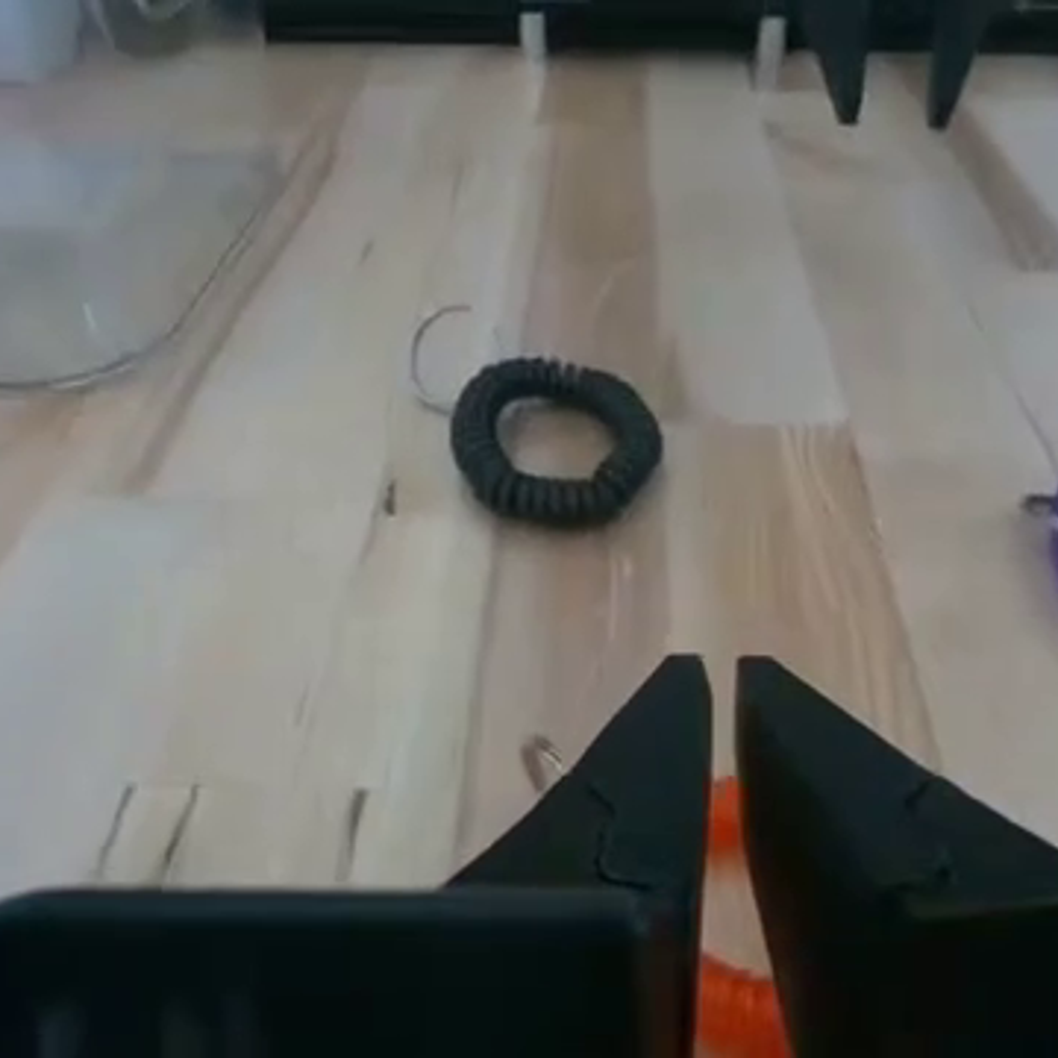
The width of the black coil at column 551, row 501 is five centimetres.
In this image, the depth of the black coil at column 551, row 501 is roughly nineteen centimetres.
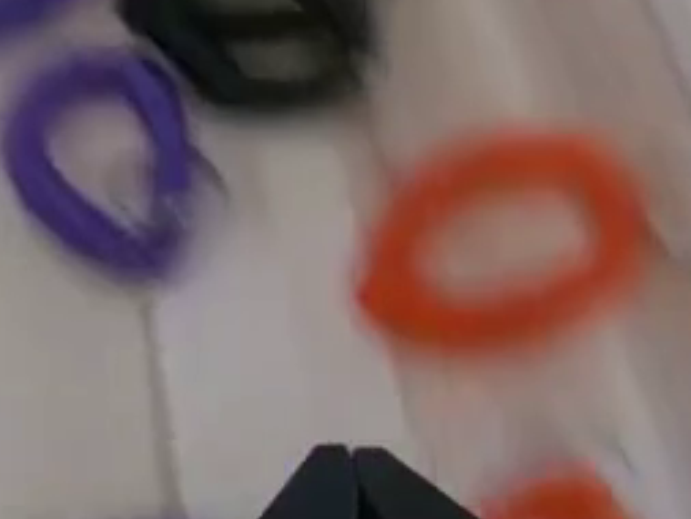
The width of the orange keychain at column 509, row 165 is six centimetres.
In this image, the depth of the black spring keychain at column 271, row 55 is roughly twenty centimetres.
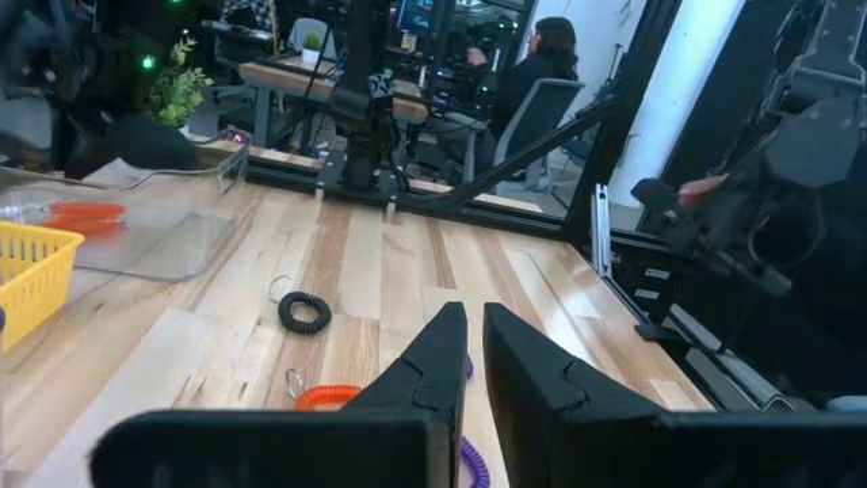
In this image, the depth of the black coil at column 302, row 327 is roughly thirty-six centimetres.
